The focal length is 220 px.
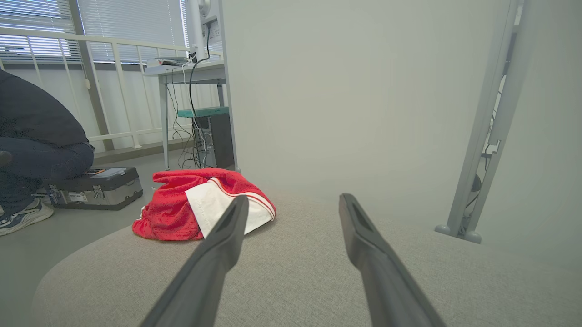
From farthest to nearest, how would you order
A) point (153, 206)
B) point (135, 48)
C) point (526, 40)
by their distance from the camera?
point (135, 48), point (526, 40), point (153, 206)

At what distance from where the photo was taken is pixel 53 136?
115.0 centimetres

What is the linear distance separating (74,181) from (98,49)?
1.734 metres

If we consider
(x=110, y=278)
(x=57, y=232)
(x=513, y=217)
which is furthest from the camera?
(x=57, y=232)

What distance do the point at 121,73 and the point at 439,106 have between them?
291.4 cm

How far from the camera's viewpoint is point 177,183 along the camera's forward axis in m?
0.417

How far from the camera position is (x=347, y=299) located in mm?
261

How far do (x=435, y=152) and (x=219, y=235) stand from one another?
696 mm

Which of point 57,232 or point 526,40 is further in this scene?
point 57,232

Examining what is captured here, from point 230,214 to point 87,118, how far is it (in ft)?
9.958

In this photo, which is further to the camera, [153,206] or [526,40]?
[526,40]

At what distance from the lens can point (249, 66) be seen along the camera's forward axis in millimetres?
960

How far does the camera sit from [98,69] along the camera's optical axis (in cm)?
218.7

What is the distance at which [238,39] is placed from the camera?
0.952 meters

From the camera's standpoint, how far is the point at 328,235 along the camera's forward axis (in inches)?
15.13

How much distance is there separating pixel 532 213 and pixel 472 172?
162mm

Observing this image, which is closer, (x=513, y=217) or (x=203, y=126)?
(x=513, y=217)

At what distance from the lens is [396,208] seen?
73.7 centimetres

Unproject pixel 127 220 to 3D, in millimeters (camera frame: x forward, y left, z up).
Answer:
(1231, 902, -211)

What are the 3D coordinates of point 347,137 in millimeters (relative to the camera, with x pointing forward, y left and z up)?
(774, -194, 154)

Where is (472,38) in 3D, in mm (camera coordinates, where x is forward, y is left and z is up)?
(502, -423, 335)

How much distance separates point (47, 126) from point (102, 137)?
137.7cm

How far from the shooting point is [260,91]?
961 millimetres
